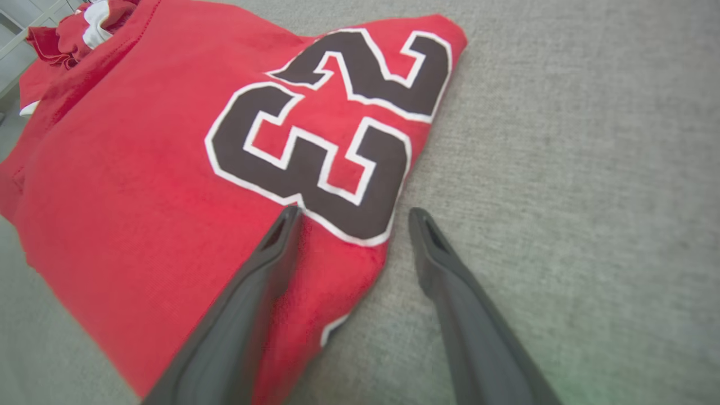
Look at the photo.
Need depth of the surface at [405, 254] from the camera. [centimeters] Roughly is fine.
That's 9cm.
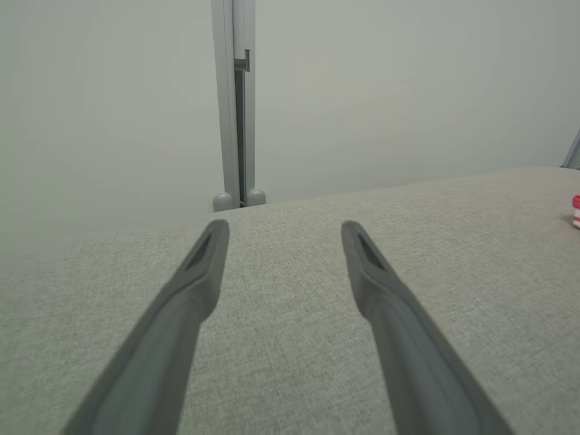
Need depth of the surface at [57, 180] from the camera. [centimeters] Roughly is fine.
That's 48cm.
